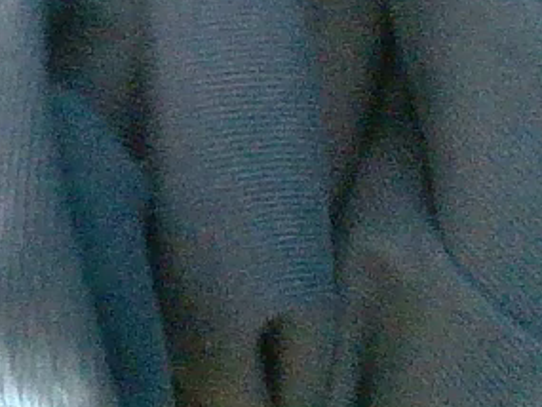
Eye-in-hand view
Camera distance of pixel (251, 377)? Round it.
Around 8 cm.
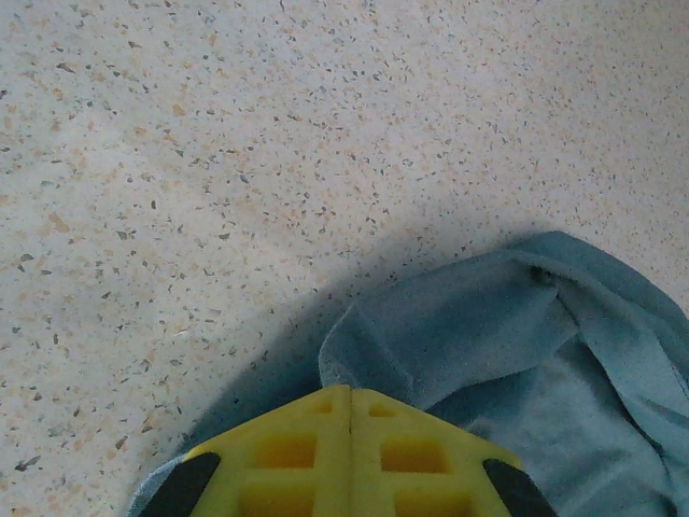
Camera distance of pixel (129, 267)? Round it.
Around 15 cm.
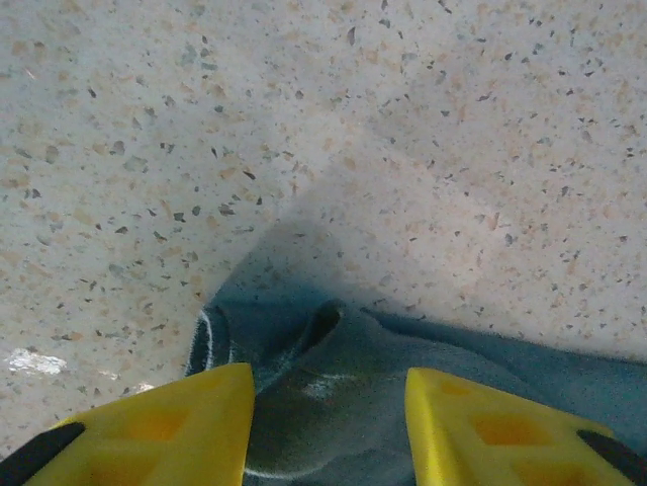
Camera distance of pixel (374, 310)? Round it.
Around 13 cm.
